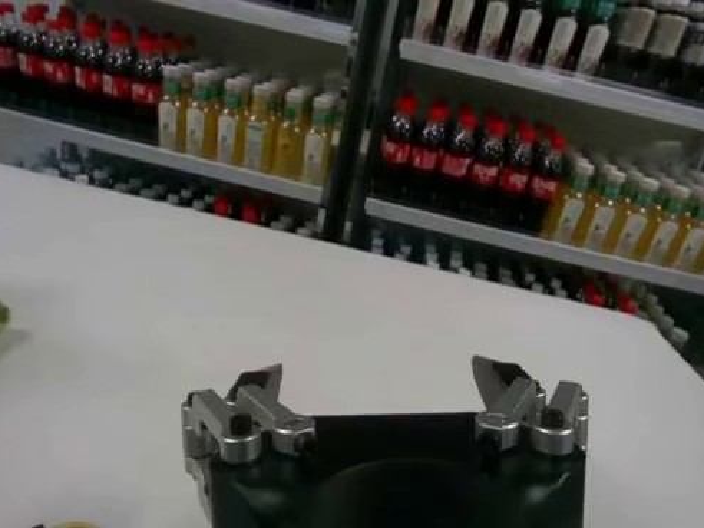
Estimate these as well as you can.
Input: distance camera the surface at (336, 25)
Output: around 40.7in
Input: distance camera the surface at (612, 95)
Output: around 38.6in
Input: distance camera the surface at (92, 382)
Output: around 13.6in
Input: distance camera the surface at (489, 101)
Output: around 50.4in
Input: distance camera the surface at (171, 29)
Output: around 54.0in
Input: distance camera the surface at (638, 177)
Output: around 42.0in
